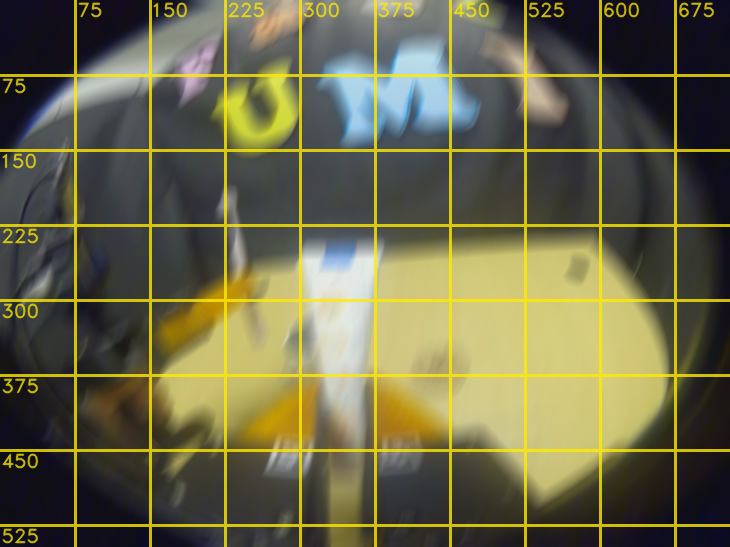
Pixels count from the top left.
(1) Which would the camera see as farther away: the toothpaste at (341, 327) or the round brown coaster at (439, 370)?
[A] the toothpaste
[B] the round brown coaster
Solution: B
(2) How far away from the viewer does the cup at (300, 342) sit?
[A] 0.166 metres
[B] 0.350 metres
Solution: B
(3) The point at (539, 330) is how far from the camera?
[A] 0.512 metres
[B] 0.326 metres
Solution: B
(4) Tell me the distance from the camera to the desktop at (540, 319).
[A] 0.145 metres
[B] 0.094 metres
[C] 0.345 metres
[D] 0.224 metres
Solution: C
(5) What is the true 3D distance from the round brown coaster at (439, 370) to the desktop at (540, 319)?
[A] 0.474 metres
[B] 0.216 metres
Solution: B
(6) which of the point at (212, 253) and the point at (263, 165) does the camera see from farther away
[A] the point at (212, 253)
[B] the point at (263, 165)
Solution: A
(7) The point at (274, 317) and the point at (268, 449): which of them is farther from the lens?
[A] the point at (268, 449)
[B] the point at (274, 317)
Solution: B
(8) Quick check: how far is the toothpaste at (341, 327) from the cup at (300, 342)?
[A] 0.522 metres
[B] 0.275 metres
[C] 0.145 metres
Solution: B
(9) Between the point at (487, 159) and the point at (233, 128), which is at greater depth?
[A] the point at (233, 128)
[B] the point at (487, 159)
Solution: A
